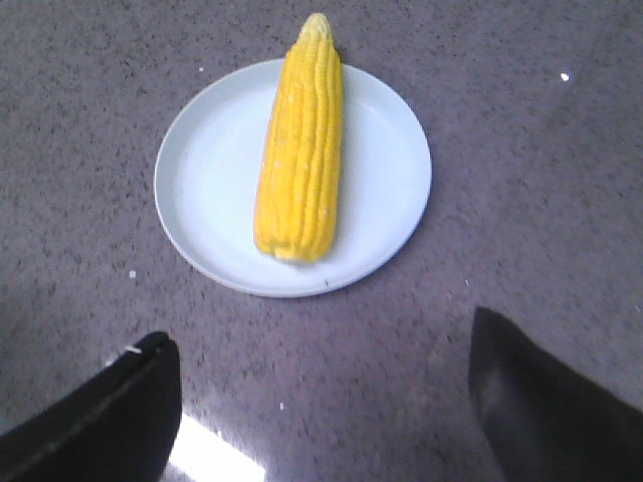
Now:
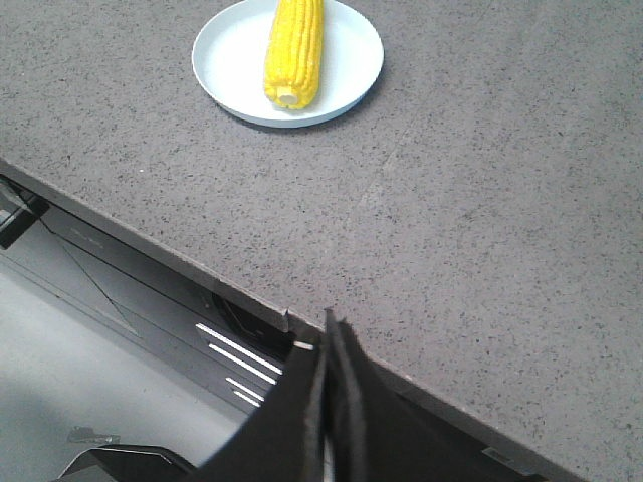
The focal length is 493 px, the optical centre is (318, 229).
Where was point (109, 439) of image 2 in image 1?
hidden
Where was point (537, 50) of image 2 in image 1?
out of view
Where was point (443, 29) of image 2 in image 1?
[519, 102]
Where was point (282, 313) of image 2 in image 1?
out of view
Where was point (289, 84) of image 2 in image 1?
[292, 246]
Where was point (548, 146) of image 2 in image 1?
out of view
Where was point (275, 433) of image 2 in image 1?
on the gripper
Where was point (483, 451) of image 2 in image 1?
out of view
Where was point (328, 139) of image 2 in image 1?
[348, 307]
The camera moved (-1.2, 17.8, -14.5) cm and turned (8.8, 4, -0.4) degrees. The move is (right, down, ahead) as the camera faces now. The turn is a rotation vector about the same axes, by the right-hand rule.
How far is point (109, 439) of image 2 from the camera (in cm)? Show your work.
Match in image 1: hidden, so can't triangulate
Depth by eye: about 107.6 cm
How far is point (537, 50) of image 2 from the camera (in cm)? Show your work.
Match in image 1: out of view, so can't triangulate
Depth by eye: about 51.4 cm
